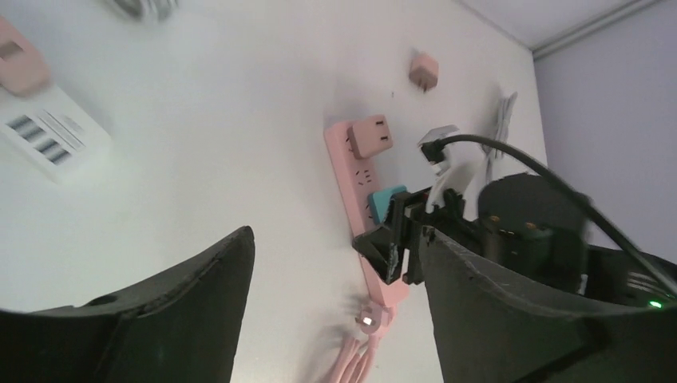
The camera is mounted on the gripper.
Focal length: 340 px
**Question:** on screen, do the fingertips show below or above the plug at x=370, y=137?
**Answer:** In the camera image, the fingertips are below the plug at x=370, y=137.

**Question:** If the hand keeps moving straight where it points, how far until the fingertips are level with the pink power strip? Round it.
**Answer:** The pink power strip: 8 inches.

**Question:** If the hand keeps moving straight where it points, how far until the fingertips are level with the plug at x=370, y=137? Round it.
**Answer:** The plug at x=370, y=137: 8 inches.

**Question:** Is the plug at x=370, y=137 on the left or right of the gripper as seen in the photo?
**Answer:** Right, judging by the image.

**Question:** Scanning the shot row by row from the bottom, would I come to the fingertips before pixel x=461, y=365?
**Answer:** No.

